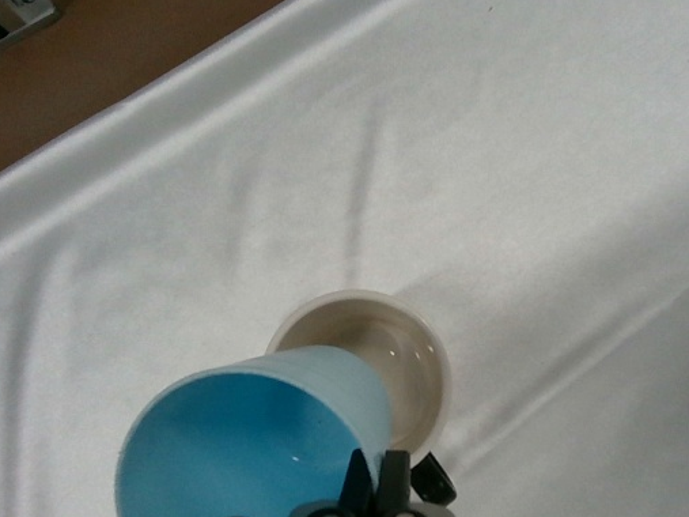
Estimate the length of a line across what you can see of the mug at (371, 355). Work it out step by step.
True size ≈ 8.7 cm
Endpoints: (305, 305), (443, 410)
Size in the image = √((443 − 305)² + (410 − 305)²) = 173 px
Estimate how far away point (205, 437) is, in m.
0.184
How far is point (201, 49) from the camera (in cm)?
38.0
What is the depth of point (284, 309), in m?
0.350
